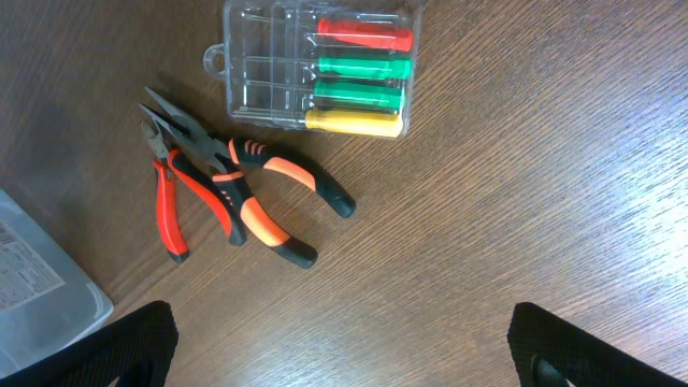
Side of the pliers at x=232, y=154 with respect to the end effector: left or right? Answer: That's left.
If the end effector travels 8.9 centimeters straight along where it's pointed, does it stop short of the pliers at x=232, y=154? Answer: Yep.
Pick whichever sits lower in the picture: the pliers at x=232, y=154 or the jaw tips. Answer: The jaw tips are lower in the picture.
